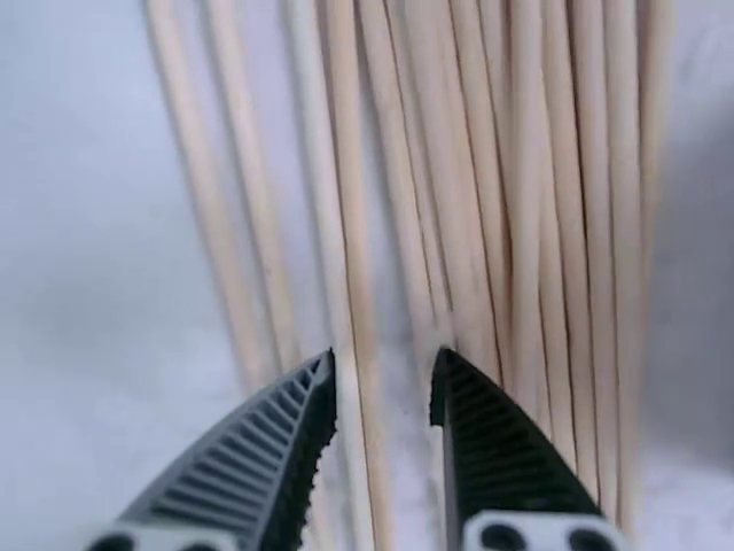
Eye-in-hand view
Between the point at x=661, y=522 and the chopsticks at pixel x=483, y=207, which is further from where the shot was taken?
the point at x=661, y=522
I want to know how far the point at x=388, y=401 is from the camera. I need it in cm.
roughly 14 centimetres
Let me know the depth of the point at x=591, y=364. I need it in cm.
roughly 13 centimetres
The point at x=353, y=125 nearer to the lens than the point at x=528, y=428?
no
